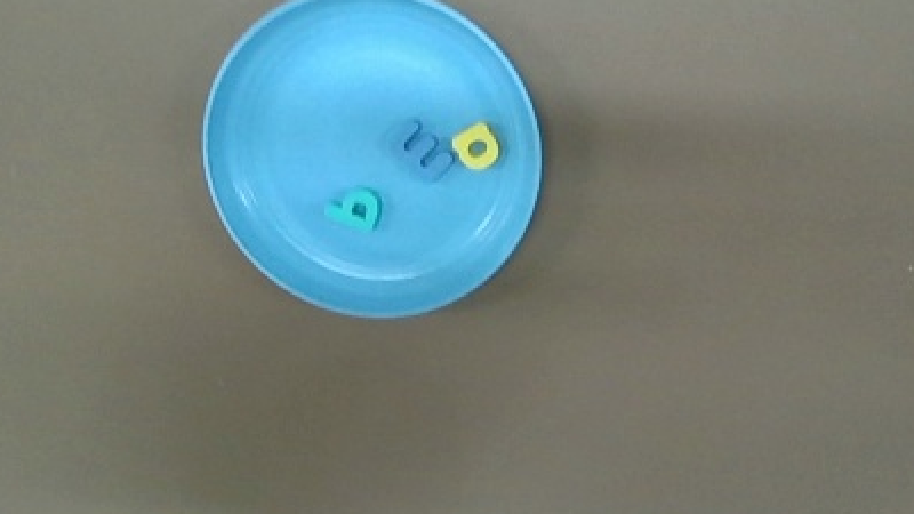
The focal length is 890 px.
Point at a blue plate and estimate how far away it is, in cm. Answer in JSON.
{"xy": [350, 204], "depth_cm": 54.1}
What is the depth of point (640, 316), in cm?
57.0
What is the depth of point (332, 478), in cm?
61.2
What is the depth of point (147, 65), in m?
0.526
